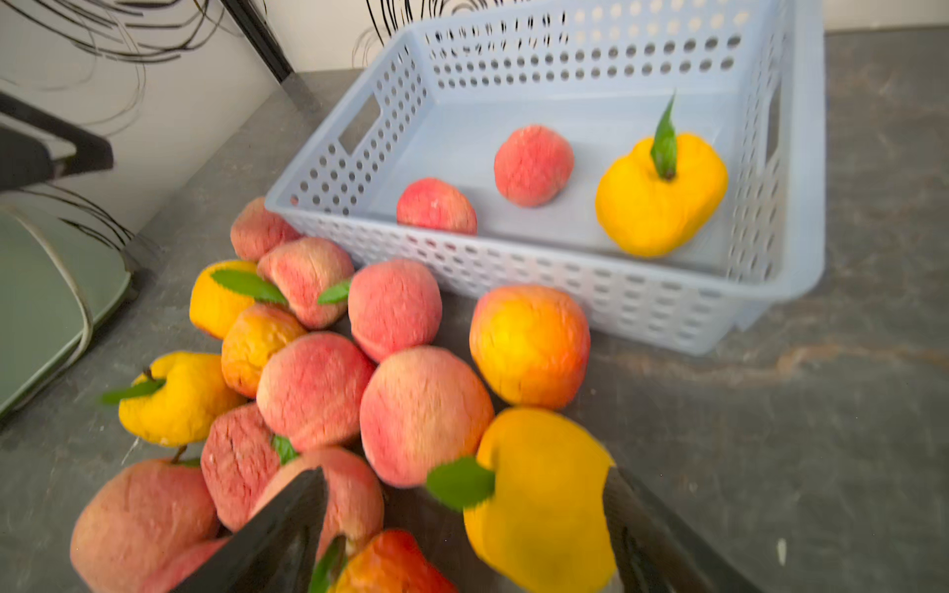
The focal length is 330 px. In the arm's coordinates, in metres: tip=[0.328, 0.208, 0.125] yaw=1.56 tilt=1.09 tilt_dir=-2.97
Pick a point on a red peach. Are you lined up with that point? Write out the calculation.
Red peach: at (426, 412)
Going straight down, the gripper lands at: (504, 498)
Gap right in the image ≈ -0.035 m
Gap up in the image ≈ 0.034 m
Image right, in the arm's axes = (cos(yaw), sin(yaw)) = (cos(1.56), sin(1.56)) = (0.011, 1.000)
Image up, in the arm's axes = (-sin(yaw), cos(yaw)) = (-1.000, 0.011)
Move = gap right * image right + gap up * image up = -0.035 * (0.011, 1.000) + 0.034 * (-1.000, 0.011) = (-0.034, -0.035) m
New position = tip + move = (0.328, 0.208) + (-0.034, -0.035) = (0.294, 0.173) m
Distance to move = sqrt((-0.034)^2 + (-0.035)^2) = 0.049 m
Lined up (within 0.02 m)? 0.049 >= 0.02, so no
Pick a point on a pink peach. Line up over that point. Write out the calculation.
Pink peach: at (393, 291)
Going straight down, the gripper lands at: (504, 498)
Gap right in the image ≈ -0.063 m
Gap up in the image ≈ 0.105 m
Image right, in the arm's axes = (cos(yaw), sin(yaw)) = (cos(1.56), sin(1.56)) = (0.011, 1.000)
Image up, in the arm's axes = (-sin(yaw), cos(yaw)) = (-1.000, 0.011)
Move = gap right * image right + gap up * image up = -0.063 * (0.011, 1.000) + 0.105 * (-1.000, 0.011) = (-0.106, -0.062) m
New position = tip + move = (0.328, 0.208) + (-0.106, -0.062) = (0.222, 0.146) m
Distance to move = sqrt((-0.106)^2 + (-0.062)^2) = 0.123 m
Lined up already (within 0.02 m)? 0.123 >= 0.02, so no
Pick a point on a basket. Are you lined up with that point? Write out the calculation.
Basket: at (578, 66)
Going straight down, the gripper lands at: (504, 498)
Gap right in the image ≈ 0.086 m
Gap up in the image ≈ 0.336 m
Image right, in the arm's axes = (cos(yaw), sin(yaw)) = (cos(1.56), sin(1.56)) = (0.011, 1.000)
Image up, in the arm's axes = (-sin(yaw), cos(yaw)) = (-1.000, 0.011)
Move = gap right * image right + gap up * image up = 0.086 * (0.011, 1.000) + 0.336 * (-1.000, 0.011) = (-0.335, 0.090) m
New position = tip + move = (0.328, 0.208) + (-0.335, 0.090) = (-0.007, 0.298) m
Distance to move = sqrt((-0.335)^2 + 0.090^2) = 0.347 m
Lined up (within 0.02 m)? 0.347 >= 0.02, so no
